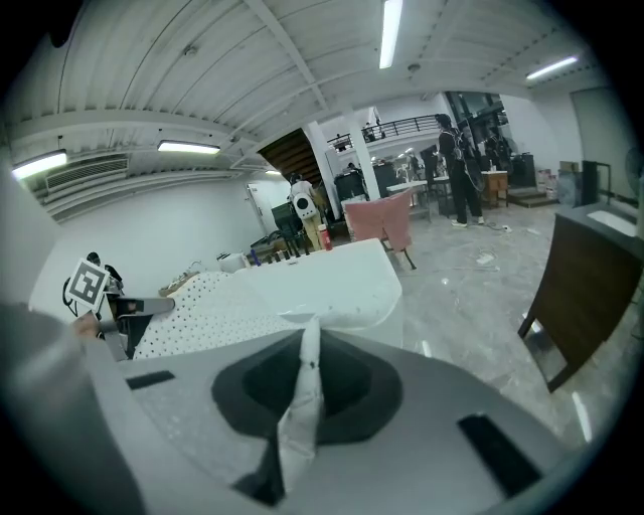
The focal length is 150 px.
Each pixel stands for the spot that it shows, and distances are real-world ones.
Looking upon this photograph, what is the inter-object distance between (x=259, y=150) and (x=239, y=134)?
948mm

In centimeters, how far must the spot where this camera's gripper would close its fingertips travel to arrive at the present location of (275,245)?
372.6

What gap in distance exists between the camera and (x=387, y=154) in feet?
20.325

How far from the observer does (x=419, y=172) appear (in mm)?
3279

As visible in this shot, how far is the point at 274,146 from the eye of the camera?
10.425 ft

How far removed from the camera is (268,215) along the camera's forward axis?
5.130 m

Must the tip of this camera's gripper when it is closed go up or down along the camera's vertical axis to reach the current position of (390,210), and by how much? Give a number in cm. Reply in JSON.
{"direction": "up", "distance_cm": 44.2}

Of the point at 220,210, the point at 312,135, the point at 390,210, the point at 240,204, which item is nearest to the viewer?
the point at 390,210

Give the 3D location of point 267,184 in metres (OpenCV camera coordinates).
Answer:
(-1.904, -2.769, 5.331)

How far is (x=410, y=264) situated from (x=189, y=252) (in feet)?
12.331

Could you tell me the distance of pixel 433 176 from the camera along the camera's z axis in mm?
2941

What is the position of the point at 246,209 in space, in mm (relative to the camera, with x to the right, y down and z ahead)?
(-2140, -1428, 4234)

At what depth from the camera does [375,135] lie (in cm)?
609.0

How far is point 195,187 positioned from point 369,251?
3.924 metres

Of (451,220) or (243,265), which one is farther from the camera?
(243,265)

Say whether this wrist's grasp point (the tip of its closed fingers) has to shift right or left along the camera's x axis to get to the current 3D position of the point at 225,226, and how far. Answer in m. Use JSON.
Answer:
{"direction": "left", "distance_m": 2.309}

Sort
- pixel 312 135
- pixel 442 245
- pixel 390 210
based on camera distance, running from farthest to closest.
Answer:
pixel 312 135
pixel 442 245
pixel 390 210

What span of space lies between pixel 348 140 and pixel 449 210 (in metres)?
6.234

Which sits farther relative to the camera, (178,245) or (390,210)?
(178,245)

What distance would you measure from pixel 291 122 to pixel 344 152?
15.562 ft

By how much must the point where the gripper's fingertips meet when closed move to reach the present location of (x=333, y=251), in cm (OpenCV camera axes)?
(13.0, -9.1, 102.7)

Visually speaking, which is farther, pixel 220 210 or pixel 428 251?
pixel 220 210

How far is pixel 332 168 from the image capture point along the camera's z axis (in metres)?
3.716

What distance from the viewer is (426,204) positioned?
2.777 m

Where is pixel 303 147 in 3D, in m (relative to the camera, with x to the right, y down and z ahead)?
(-0.348, -2.786, 3.363)

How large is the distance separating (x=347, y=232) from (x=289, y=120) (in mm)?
2713

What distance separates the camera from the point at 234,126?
6.644ft
